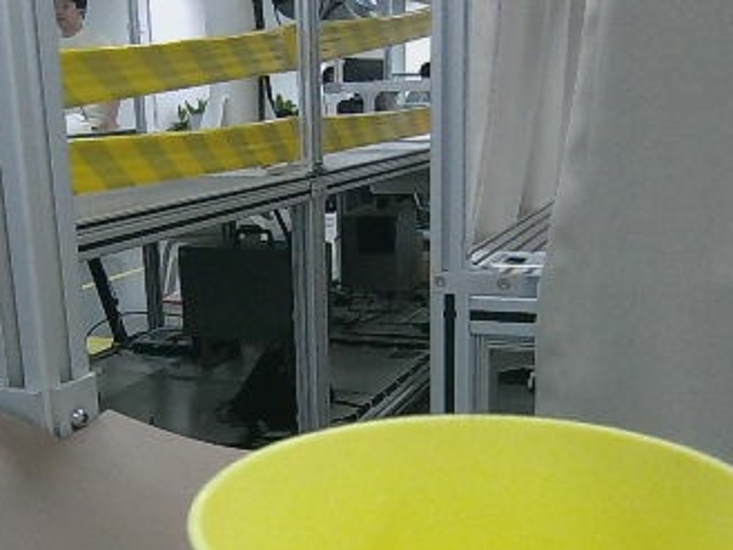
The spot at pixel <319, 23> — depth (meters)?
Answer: Estimated at 2.207 m.
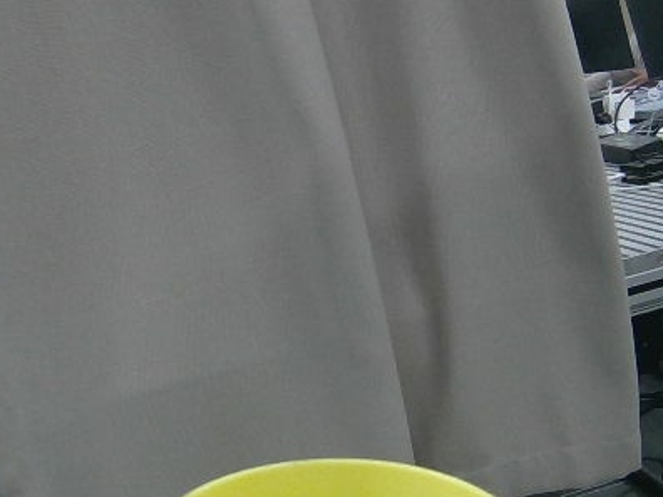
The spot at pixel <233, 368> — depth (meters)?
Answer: Estimated at 0.802 m.
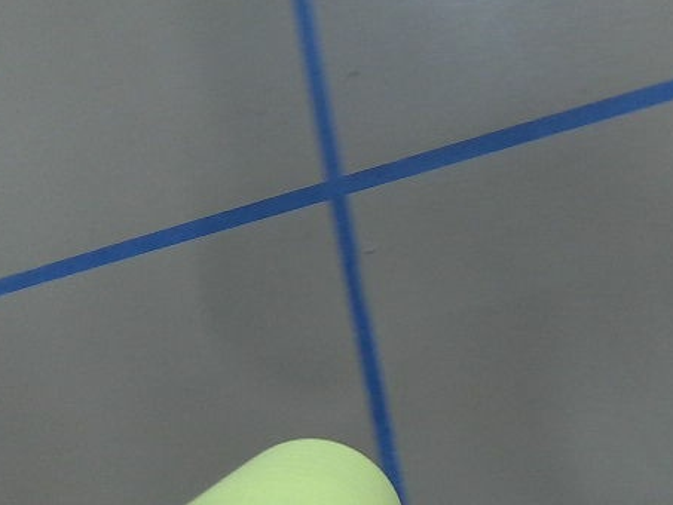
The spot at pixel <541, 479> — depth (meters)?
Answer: Estimated at 0.339 m.
